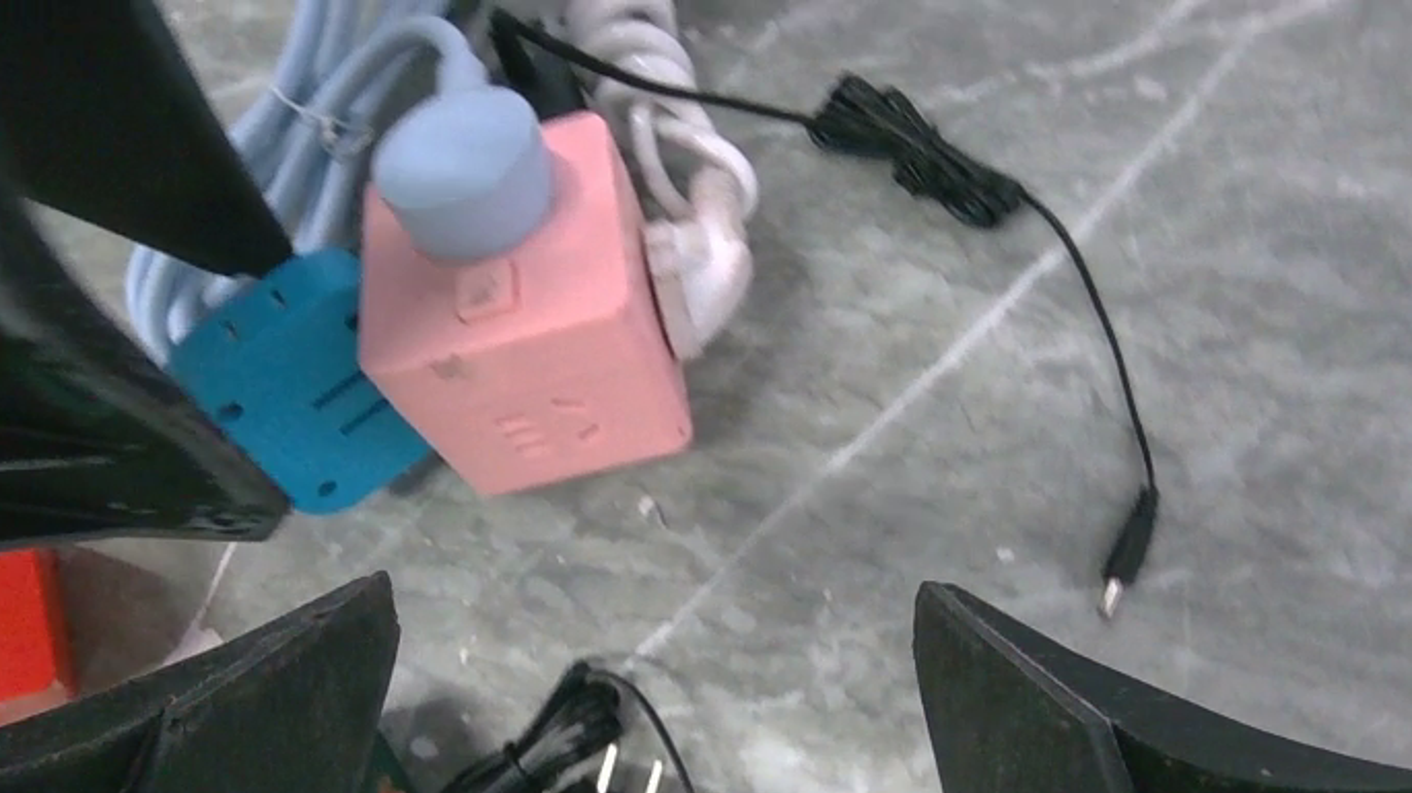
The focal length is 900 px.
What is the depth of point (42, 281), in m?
0.121
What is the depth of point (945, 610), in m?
0.131
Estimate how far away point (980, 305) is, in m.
0.248
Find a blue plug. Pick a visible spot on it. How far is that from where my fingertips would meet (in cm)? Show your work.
Where the fingertips would meet: pixel (655, 602), depth ≈ 14.9 cm
Blue plug: pixel (264, 365), depth ≈ 19.9 cm
Ahead = object depth − fingertip depth = 19.9 − 14.9 = 5.0 cm
Right of the fingertips ≈ -8.9 cm
Down from the fingertips ≈ -4.7 cm
Straight-line distance = √(ahead² + right² + down²) = √(5.0² + (-8.9)² + (-4.7)²) = 11.2 cm
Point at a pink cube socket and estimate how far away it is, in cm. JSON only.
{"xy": [512, 345], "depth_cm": 17.9}
